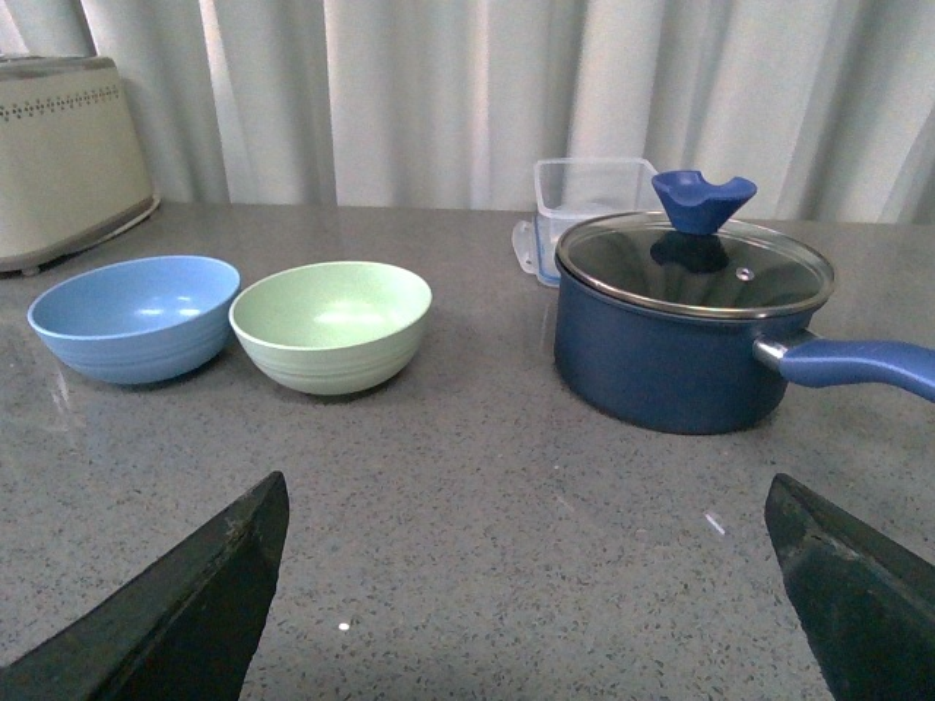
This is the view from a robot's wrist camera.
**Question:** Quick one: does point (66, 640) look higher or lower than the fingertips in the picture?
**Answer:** lower

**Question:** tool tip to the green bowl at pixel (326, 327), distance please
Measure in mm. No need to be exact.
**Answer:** 372

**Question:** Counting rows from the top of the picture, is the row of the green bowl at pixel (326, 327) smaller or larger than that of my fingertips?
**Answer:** smaller

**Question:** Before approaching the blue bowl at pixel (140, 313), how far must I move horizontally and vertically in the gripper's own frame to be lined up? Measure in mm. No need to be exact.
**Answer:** left 268 / down 129

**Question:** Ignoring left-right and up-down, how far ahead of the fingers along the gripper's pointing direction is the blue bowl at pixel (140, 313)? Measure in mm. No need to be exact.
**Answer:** 336

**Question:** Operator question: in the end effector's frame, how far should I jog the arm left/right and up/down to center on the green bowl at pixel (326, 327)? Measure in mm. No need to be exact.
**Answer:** left 119 / down 136

